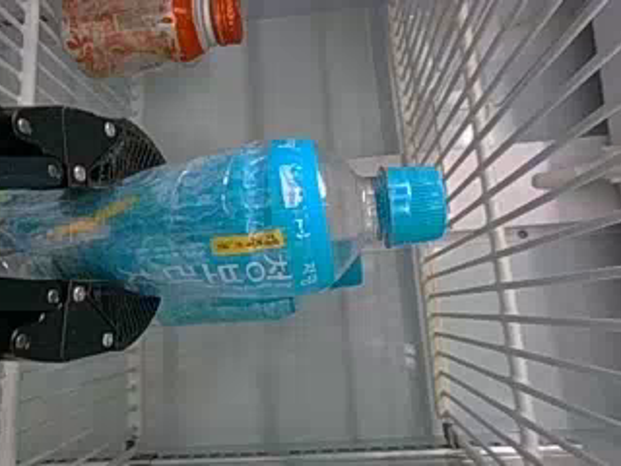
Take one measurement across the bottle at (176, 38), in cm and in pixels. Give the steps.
Physical size ≈ 12.8 cm
Opposite edges: (65, 38), (241, 38)
Apparent size = 241 − 65 = 176 px
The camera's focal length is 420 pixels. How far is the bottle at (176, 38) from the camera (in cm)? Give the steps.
Distance from the camera = focal length × physical size ÷ apparent size = 420 × 12.8 ÷ 176 = 30.5 cm
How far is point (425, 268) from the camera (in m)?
0.39
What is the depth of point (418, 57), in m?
0.36
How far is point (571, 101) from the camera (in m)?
0.43
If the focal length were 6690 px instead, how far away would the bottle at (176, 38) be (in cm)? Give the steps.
Distance from the camera = focal length × physical size ÷ apparent size = 6690 × 12.8 ÷ 176 = 486.5 cm
